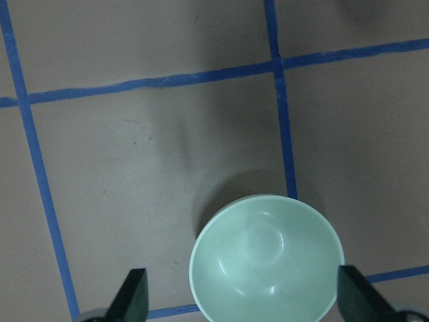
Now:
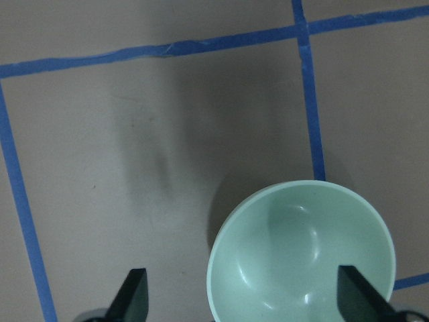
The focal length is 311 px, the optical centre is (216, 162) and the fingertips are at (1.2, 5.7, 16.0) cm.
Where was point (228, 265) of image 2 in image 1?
[209, 259]
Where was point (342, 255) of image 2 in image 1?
[302, 256]
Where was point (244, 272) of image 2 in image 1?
[223, 264]
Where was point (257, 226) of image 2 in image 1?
[234, 229]
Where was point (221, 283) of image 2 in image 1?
[202, 274]
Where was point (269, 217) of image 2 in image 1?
[244, 222]
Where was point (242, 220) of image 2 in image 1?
[219, 224]
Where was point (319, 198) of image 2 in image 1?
[281, 210]
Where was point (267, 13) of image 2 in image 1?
[248, 51]
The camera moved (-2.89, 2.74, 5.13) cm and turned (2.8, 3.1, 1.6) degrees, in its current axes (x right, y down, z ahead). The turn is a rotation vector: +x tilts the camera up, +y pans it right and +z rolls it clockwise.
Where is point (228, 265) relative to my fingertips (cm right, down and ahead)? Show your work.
Match in image 1: (209, 259)
Lens distortion: small
Corrected for the turn = (209, 259) rotated by (-2.8, -3.1, -1.6) degrees = (195, 277)
Shift in x = 195 - 228 = -33 px
Pixels from centre = 195 - 216 = -21 px
Depth = (focal length · move right - pixels from centre · move ahead) / shift = (311 · (-2.89) - (-21) · 5.13) / (-33) = (-898.79 - (-107.73)) / (-33) = -791.06 / (-33) = 24.0 cm
Right of the camera = (x - centre x) · depth / focal length = (228 - 216) · 24.0 / 311 = 0.9 cm
Down from the camera = (y - centre y) · depth / focal length = (265 - 162) · 24.0 / 311 = 7.9 cm
Offset = (right, down, depth) - fingertips = (0.9, 7.9, 24.0) - (1.2, 5.7, 16.0) = (-0.3, 2.2, 8.0) cm
Between the fingers? no
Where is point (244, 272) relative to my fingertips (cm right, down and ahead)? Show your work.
Match in image 1: (223, 264)
Lens distortion: small
Corrected for the turn = (223, 264) rotated by (-2.8, -3.1, -1.6) degrees = (209, 281)
Shift in x = 209 - 244 = -35 px
Pixels from centre = 209 - 216 = -7 px
Depth = (focal length · move right - pixels from centre · move ahead) / shift = (311 · (-2.89) - (-7) · 5.13) / (-35) = (-898.79 - (-35.91)) / (-35) = -862.88 / (-35) = 24.7 cm
Right of the camera = (x - centre x) · depth / focal length = (244 - 216) · 24.7 / 311 = 2.2 cm
Down from the camera = (y - centre y) · depth / focal length = (272 - 162) · 24.7 / 311 = 8.7 cm
Offset = (right, down, depth) - fingertips = (2.2, 8.7, 24.7) - (1.2, 5.7, 16.0) = (1.0, 3.0, 8.7) cm
Between the fingers? no
